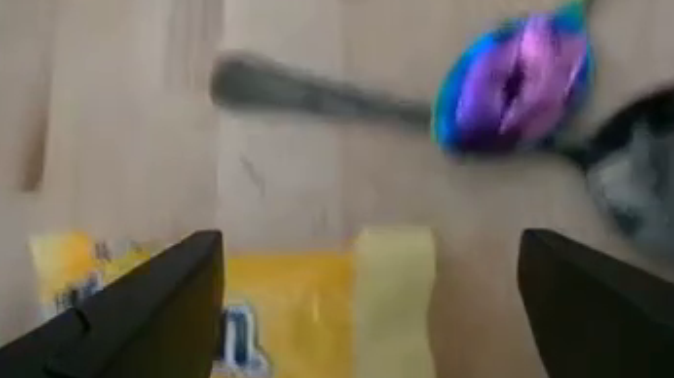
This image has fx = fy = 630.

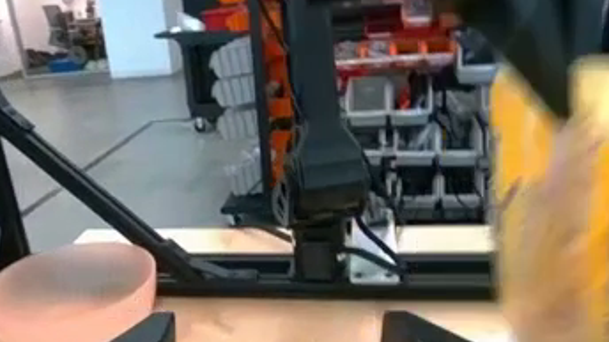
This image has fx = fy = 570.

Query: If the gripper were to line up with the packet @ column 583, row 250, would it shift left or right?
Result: right
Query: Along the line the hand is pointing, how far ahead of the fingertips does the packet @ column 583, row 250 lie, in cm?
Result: 8
